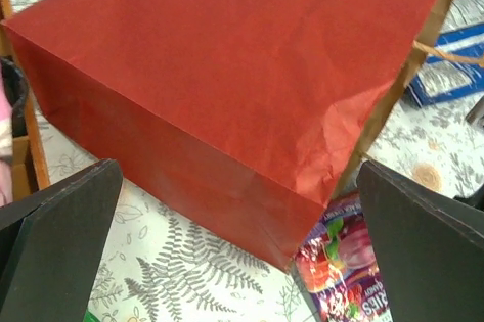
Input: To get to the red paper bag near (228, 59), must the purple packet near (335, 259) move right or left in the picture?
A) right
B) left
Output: B)
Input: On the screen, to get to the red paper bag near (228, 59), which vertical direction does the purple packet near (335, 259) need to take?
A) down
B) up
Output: B)
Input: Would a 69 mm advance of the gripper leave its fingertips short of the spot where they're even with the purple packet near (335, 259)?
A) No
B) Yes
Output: A)
